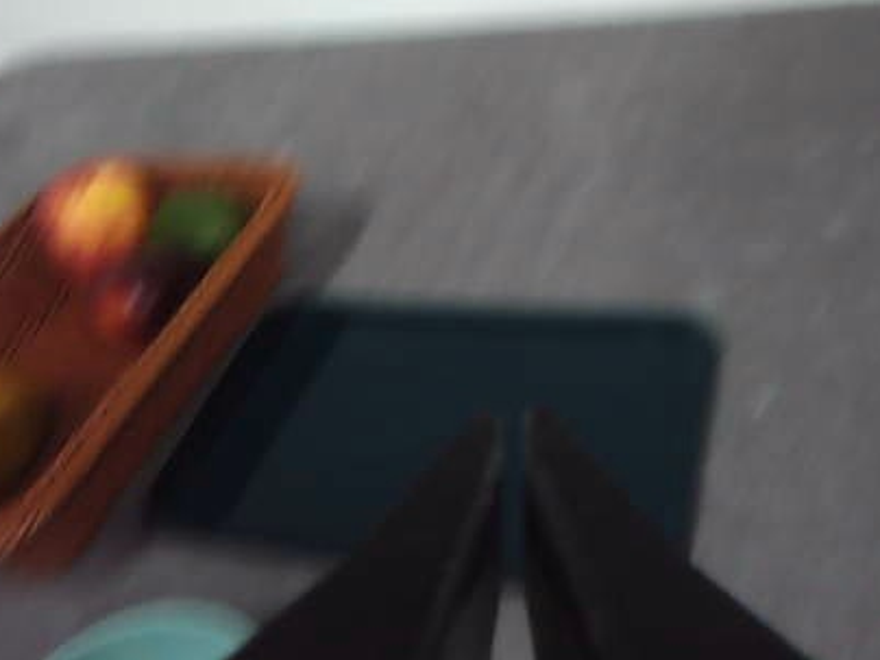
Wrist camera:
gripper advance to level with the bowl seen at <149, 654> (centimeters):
18.8
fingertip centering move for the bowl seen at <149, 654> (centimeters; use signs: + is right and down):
[-13.8, +22.6]
